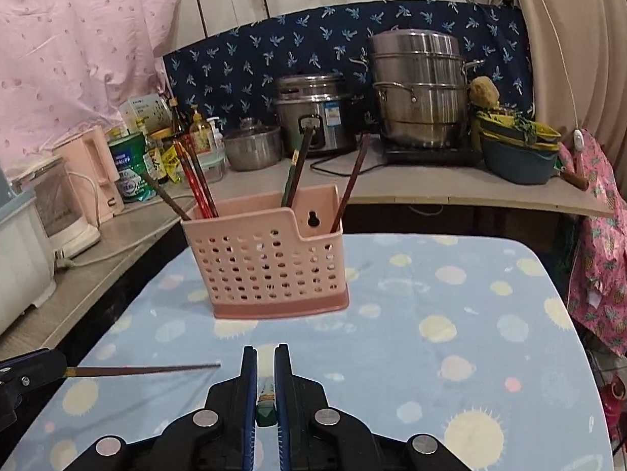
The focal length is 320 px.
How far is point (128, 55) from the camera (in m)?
0.866
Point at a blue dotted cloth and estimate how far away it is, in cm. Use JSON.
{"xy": [455, 340], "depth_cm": 30.6}
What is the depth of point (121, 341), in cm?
43.0
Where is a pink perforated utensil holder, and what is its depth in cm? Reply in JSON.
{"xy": [266, 260], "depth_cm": 36.8}
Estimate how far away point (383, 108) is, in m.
0.727
